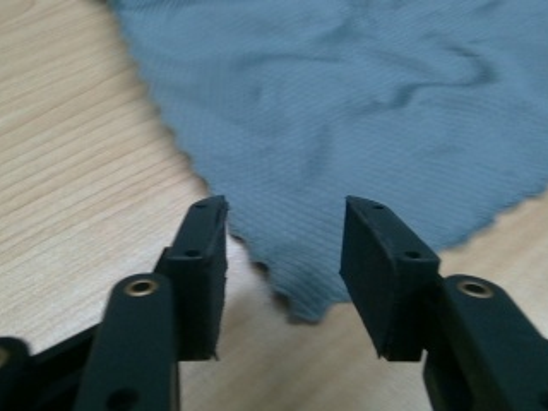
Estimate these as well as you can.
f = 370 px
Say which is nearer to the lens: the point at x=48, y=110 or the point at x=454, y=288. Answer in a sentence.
The point at x=454, y=288 is closer to the camera.
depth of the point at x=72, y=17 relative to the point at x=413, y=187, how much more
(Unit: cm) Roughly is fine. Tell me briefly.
About 6 centimeters.
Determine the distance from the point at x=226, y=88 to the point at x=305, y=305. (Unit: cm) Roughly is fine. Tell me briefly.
Roughly 11 centimeters.
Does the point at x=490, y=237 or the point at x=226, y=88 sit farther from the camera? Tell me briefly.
Probably the point at x=226, y=88.
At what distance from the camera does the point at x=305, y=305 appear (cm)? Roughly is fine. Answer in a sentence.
I'd say 12 centimeters.
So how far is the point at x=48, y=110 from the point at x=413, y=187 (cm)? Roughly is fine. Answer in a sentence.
It comes to 16 centimeters.
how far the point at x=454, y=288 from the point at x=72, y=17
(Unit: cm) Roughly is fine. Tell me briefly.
Looks like 24 centimeters.
